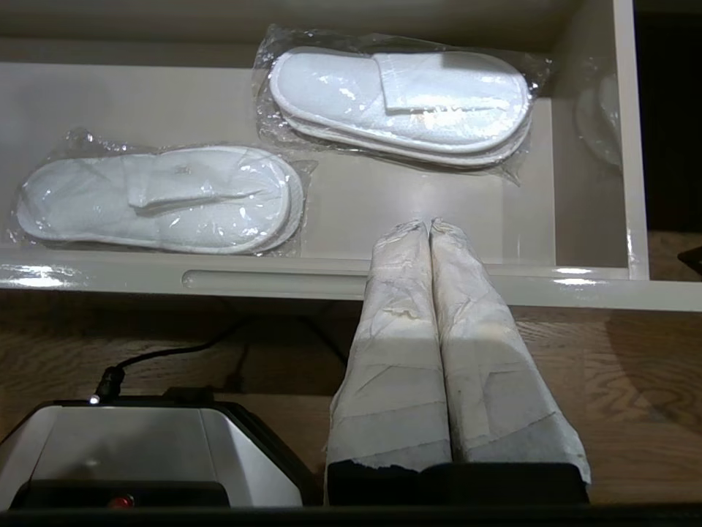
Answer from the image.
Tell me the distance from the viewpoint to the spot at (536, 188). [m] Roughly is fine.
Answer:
0.49
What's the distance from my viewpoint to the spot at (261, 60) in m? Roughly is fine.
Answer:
0.50
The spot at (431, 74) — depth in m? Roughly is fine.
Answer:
0.48
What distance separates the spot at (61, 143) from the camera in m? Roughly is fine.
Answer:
0.53
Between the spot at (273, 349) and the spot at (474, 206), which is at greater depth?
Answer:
spot at (273, 349)
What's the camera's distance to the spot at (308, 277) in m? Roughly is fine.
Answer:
0.28
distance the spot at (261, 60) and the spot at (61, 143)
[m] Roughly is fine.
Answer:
0.23
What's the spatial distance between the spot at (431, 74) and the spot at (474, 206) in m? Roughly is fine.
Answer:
0.14
